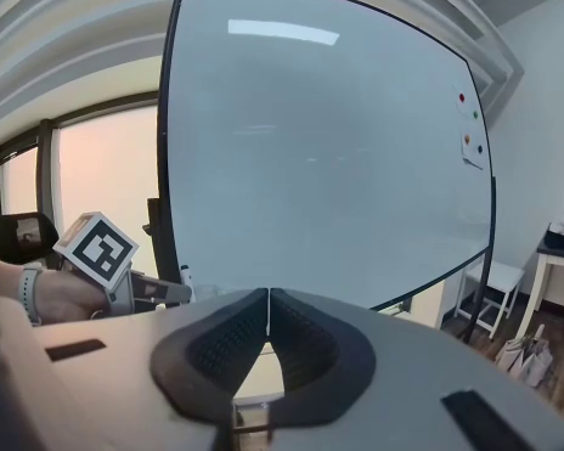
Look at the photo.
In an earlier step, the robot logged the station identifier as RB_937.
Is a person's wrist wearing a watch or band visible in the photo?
Yes, a wrist with a light-coloured band is visible on the left.
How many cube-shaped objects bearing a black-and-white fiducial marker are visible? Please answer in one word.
One
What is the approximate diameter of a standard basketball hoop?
About 46 centimetres (18 inches)
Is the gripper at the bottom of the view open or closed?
The gripper appears to be closed, or very nearly so.
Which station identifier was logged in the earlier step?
RB_937
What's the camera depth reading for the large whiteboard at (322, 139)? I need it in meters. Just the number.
0.338
